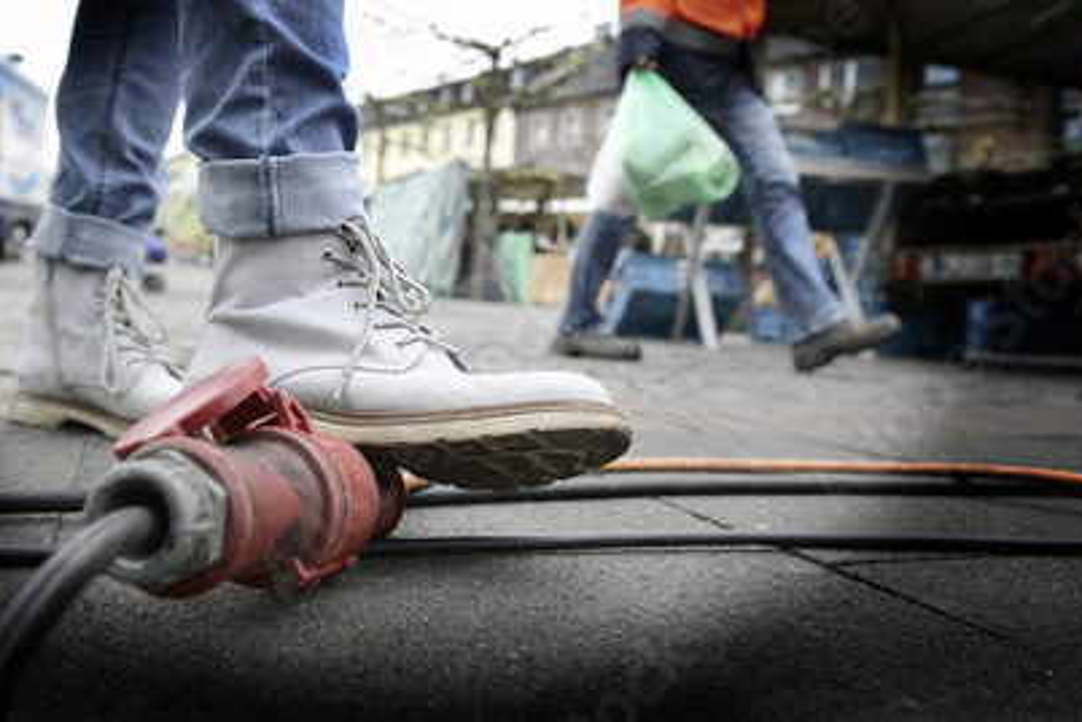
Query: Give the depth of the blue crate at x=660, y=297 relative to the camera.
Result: approx. 146.8 inches
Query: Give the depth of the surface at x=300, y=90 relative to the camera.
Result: approx. 41.0 inches
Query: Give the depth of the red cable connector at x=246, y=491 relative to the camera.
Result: approx. 30.5 inches
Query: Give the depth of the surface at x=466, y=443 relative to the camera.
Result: approx. 38.4 inches
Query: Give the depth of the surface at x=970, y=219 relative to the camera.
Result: approx. 131.5 inches
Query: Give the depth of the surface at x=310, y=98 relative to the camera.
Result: approx. 41.2 inches
